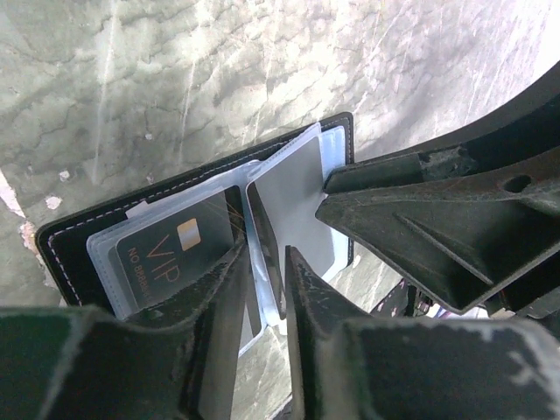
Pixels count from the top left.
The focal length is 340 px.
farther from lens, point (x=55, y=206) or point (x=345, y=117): point (x=345, y=117)
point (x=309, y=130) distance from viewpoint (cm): 16.9
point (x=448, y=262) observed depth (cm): 15.7
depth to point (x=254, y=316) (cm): 17.9
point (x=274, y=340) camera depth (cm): 21.1
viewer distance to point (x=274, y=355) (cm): 21.6
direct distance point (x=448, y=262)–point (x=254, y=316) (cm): 9.9
